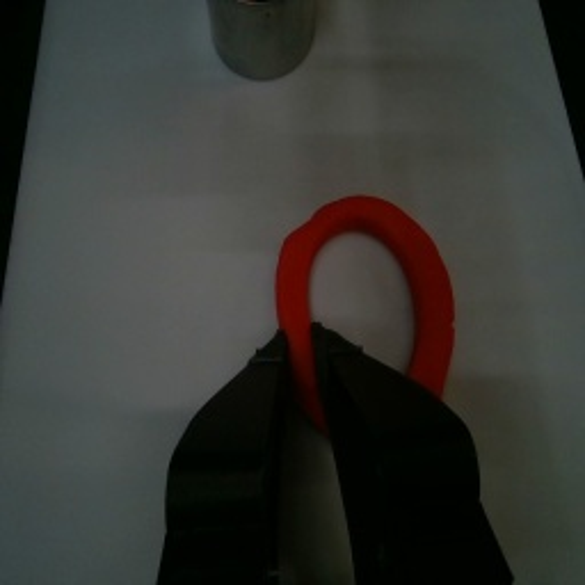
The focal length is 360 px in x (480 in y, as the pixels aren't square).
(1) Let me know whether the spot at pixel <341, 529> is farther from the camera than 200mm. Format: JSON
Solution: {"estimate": false}
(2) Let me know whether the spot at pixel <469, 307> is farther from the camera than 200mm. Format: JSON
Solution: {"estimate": false}
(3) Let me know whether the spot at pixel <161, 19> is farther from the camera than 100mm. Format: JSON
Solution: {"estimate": true}
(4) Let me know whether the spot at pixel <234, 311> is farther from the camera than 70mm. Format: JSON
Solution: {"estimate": true}
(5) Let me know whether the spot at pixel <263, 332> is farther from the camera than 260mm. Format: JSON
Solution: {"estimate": false}
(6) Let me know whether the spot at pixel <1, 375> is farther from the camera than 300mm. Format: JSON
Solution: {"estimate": false}
